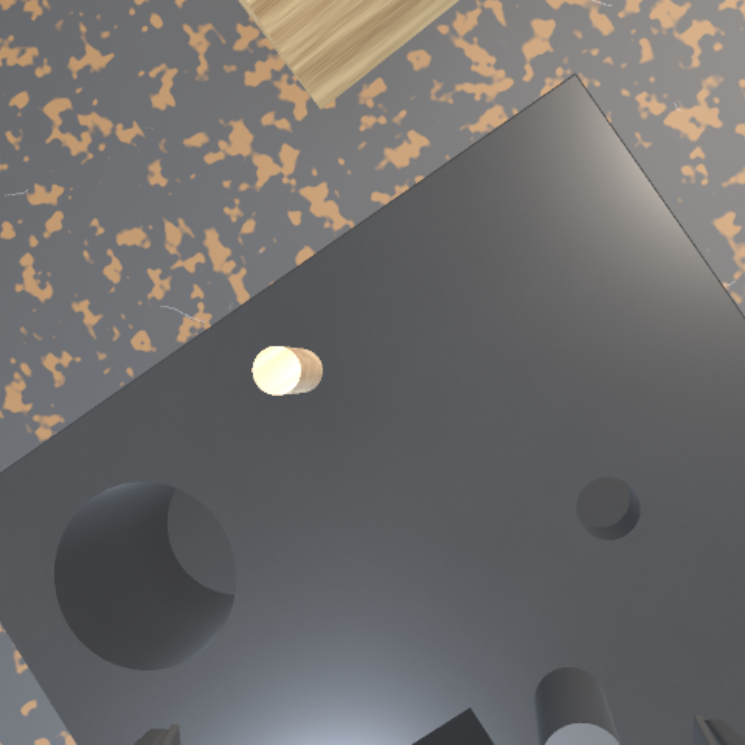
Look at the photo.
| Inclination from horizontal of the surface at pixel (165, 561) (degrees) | 90° |
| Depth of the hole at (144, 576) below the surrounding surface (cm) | 7.3 centimeters |
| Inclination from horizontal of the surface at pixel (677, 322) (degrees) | 0° |
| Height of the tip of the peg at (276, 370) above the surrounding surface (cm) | 2.3 centimeters |
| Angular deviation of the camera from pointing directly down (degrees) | 9° |
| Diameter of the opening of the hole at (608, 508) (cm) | 1.5 centimeters |
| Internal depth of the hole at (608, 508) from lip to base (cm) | 1.7 centimeters |
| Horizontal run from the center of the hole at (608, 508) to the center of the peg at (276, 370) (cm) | 8.2 centimeters |
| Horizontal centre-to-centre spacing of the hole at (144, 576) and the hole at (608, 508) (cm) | 11.6 centimeters |
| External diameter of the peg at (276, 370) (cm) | 1.1 centimeters |
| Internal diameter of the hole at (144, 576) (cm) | 4.7 centimeters |
